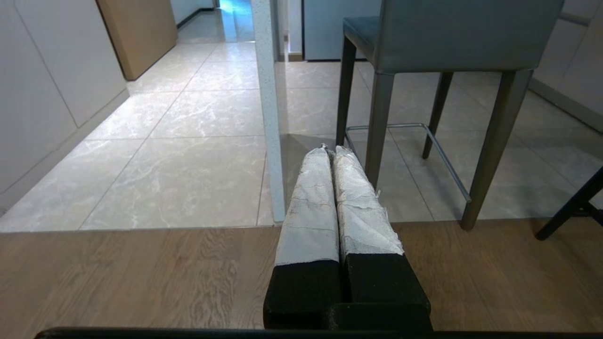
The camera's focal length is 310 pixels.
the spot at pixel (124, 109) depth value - 72.3 in.
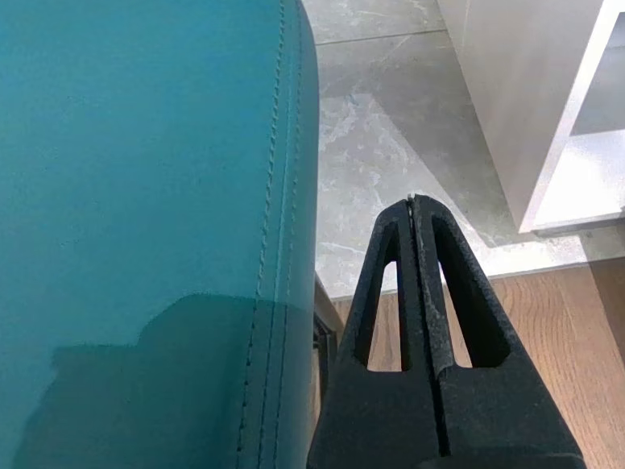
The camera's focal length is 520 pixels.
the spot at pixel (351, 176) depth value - 34.2 in.
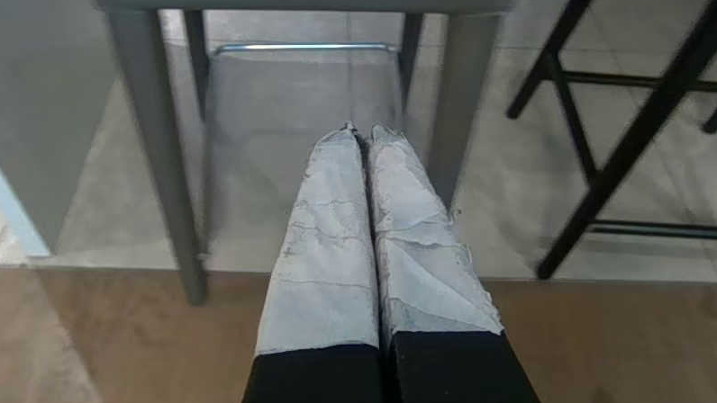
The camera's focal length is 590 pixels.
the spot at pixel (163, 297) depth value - 36.7 in.
